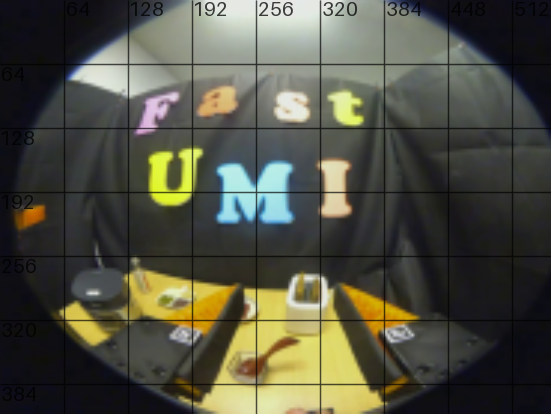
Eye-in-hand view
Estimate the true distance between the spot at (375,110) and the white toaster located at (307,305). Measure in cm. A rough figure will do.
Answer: 115
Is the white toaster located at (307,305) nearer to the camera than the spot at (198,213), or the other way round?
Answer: white toaster located at (307,305)
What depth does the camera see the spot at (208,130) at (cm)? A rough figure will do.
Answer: 83
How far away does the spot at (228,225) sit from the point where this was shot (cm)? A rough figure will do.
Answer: 85
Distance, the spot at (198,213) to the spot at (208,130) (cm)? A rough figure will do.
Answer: 48
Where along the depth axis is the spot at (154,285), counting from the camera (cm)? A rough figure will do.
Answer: 71
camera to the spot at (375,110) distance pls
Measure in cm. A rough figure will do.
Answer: 83
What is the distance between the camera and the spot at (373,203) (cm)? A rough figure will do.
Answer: 83
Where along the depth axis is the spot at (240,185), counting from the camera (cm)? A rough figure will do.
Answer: 83
